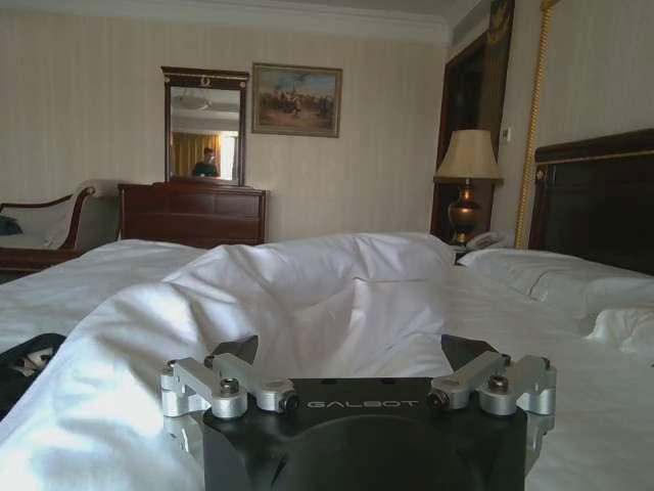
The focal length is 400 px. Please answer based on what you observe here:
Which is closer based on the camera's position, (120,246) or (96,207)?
(120,246)

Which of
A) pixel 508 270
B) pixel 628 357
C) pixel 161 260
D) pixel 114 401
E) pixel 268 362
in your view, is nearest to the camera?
pixel 114 401

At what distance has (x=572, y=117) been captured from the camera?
1.90 m

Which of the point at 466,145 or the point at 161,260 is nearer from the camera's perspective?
the point at 161,260

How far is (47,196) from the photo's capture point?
351.4cm

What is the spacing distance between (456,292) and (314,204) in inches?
95.08

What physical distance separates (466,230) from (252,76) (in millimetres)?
2290

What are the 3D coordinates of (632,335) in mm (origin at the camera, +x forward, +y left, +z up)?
(933, -708, -195)

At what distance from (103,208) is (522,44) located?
3.13 metres

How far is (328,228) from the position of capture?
3.78 meters

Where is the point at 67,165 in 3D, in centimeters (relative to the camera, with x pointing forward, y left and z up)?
(349.1, 228.3, 75.5)

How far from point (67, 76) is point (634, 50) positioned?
12.888ft

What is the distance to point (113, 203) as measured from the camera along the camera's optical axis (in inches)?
127.18

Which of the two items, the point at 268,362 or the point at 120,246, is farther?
the point at 120,246

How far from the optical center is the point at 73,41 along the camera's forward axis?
3348mm

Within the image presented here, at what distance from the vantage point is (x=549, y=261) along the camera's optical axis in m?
1.58

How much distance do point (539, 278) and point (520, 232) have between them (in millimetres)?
938

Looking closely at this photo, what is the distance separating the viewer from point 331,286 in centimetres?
48.6

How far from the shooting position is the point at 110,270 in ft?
4.08

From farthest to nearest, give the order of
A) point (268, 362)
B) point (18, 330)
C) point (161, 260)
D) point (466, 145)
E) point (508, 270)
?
point (466, 145) > point (508, 270) > point (161, 260) > point (18, 330) > point (268, 362)

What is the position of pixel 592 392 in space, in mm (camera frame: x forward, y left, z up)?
(735, -484, -259)

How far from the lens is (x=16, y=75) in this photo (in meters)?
3.35

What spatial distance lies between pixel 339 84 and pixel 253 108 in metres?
0.79
